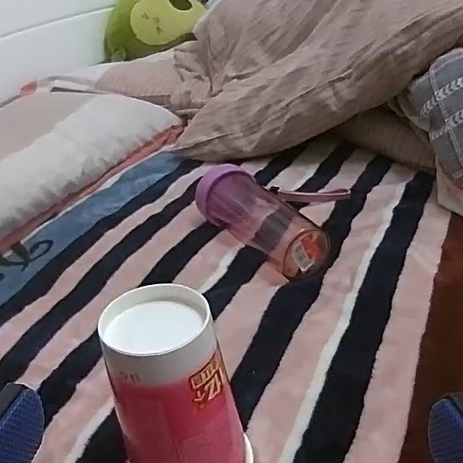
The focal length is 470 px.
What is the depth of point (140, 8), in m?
1.147
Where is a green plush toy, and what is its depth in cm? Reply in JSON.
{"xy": [157, 13], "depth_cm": 116.9}
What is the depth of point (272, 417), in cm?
31.1
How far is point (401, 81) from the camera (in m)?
0.565
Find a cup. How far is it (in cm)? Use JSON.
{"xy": [186, 443], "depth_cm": 23.2}
